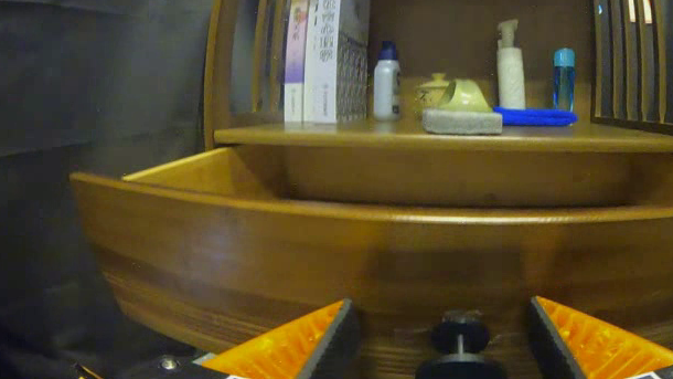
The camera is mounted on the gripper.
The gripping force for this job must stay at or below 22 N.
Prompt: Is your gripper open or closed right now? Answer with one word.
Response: Open

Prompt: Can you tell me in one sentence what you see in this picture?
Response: A wooden cabinet with a drawer pulled open sits in front of my orange-padded gripper, with books, bottles and other small items on the shelf above and dark fabric-like material to the left.

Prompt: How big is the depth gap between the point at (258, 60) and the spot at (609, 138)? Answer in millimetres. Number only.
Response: 171

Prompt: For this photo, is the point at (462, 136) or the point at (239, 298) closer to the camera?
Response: point at (239, 298)

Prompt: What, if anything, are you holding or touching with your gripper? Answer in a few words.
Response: Nothing that I can see

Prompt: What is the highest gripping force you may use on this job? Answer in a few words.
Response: 22 N

